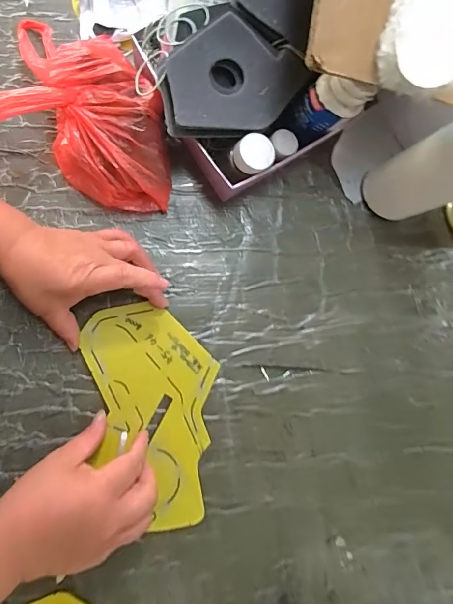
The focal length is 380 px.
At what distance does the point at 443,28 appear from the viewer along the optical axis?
0.260 meters

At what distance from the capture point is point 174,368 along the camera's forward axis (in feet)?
1.316

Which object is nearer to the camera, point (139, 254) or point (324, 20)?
point (324, 20)

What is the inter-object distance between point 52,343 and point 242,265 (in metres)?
0.213

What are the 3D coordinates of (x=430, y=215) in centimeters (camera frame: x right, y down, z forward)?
(22.4, -10.6, 45.0)

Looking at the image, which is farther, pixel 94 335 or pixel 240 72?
pixel 94 335

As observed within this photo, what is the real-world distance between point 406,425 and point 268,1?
44.1 centimetres

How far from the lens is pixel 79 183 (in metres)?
0.374

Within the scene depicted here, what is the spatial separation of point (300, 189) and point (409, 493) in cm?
31.1

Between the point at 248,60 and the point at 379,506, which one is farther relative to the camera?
the point at 379,506

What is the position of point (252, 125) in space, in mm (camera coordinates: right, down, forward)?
(24, -171, 336)

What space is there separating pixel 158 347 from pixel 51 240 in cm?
15.1

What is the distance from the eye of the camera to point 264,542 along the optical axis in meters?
0.424

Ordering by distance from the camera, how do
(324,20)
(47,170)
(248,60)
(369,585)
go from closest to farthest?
(324,20)
(248,60)
(47,170)
(369,585)

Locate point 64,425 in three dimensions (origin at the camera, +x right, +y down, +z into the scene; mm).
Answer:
(-161, 110, 387)

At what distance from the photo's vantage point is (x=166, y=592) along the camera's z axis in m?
0.408

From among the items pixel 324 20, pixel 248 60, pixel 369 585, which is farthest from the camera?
pixel 369 585

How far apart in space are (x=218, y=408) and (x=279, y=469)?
0.256 feet

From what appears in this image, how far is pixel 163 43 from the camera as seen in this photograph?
12.38 inches

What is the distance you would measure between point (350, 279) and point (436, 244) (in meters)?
0.106

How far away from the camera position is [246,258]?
419 mm

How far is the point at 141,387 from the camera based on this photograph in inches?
15.61

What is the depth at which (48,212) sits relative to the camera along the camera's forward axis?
14.81 inches
